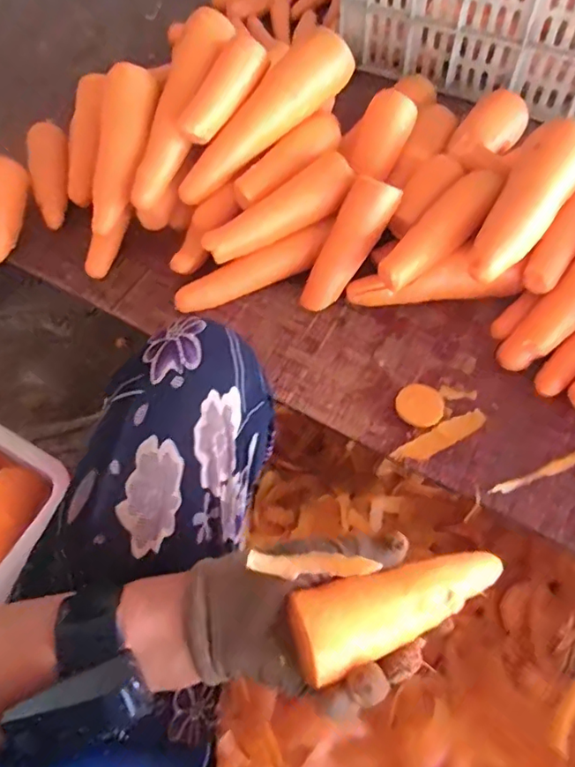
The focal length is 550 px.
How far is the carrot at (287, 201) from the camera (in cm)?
53.5
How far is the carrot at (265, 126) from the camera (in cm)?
54.8
